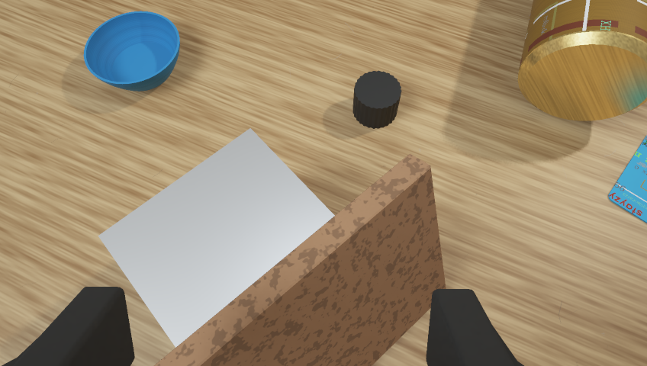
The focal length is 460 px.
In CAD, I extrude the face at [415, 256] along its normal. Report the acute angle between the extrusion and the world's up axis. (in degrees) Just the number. 69
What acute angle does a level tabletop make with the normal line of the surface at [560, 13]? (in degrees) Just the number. 43
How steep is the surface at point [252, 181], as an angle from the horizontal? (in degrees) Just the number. 0
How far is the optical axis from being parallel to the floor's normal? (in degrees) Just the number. 26
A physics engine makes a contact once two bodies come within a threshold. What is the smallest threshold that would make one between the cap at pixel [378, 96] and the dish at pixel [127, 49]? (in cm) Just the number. 10.7
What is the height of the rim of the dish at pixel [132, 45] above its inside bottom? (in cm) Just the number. 1.7
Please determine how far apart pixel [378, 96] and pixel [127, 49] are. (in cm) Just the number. 16.5
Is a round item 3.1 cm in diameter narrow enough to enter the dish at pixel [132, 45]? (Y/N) Y
